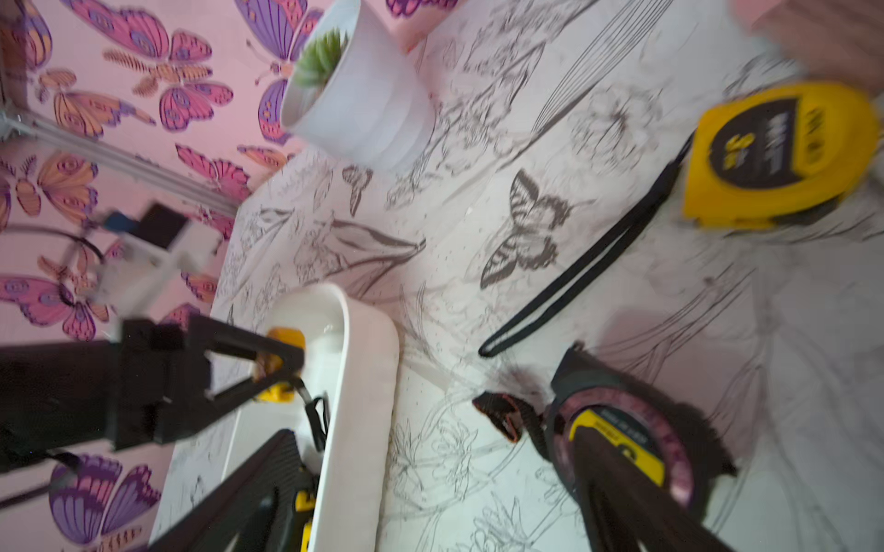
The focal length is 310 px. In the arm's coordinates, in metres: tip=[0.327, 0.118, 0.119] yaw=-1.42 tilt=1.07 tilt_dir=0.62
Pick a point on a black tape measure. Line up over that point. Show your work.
Black tape measure: pixel (631, 406)
Spot straight below the gripper: (541, 440)
Offset right in the picture ≈ 0.043 m
Offset up in the picture ≈ 0.013 m
Picture right, in the arm's axes = (cos(yaw), sin(yaw)) = (cos(-1.42), sin(-1.42)) = (0.150, -0.989)
Picture up, in the arm's axes = (-sin(yaw), cos(yaw)) = (0.989, 0.150)
Move = offset right · picture right + offset up · picture up = 0.043 · (0.150, -0.989) + 0.013 · (0.989, 0.150) = (0.019, -0.041) m
New position = tip + move = (0.327, 0.118) + (0.019, -0.041) = (0.346, 0.077) m
Distance to move = √(0.019² + (-0.041)²) = 0.045 m
Lined up to begin with (within 0.02 m)? 0.045 ≥ 0.02, so no
